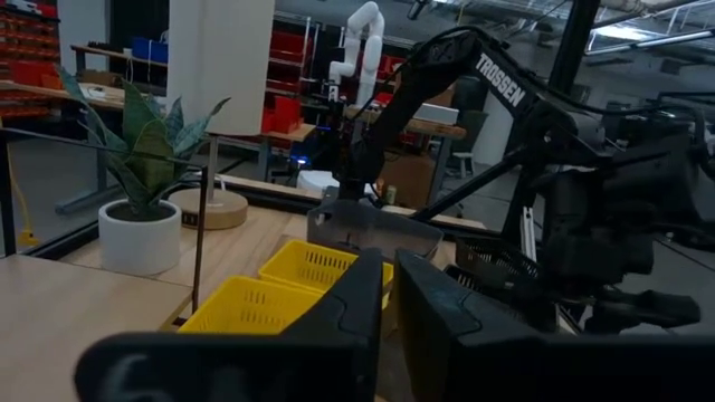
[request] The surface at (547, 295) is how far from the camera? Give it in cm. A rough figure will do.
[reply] 35 centimetres
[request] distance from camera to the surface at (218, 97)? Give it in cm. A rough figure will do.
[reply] 59 centimetres
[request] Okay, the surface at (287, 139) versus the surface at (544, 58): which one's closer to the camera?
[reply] The surface at (287, 139)
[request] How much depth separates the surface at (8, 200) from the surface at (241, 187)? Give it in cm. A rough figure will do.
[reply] 51 centimetres
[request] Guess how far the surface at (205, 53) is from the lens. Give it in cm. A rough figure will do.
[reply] 56 centimetres
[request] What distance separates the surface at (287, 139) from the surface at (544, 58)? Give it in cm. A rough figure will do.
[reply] 391 centimetres
